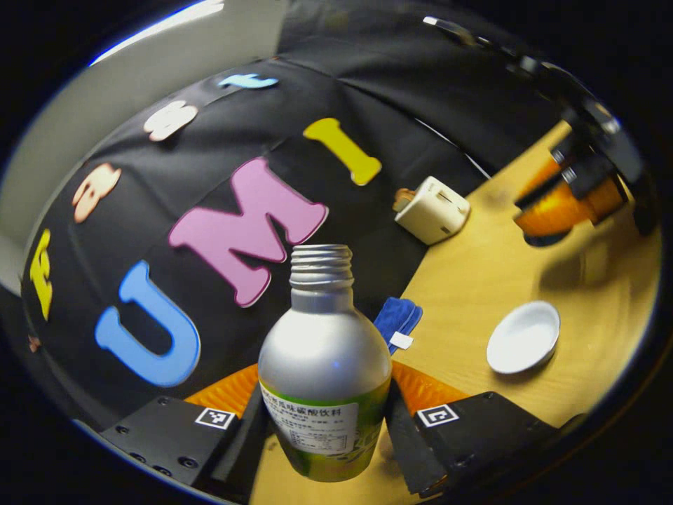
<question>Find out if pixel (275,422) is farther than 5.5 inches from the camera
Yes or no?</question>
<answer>No</answer>
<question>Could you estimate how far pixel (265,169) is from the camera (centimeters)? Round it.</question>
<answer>60 centimeters</answer>
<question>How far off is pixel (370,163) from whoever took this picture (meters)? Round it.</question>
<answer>0.73 meters</answer>
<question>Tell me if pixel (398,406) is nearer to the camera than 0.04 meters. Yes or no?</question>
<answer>No</answer>
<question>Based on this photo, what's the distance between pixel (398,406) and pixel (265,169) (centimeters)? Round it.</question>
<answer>68 centimeters</answer>
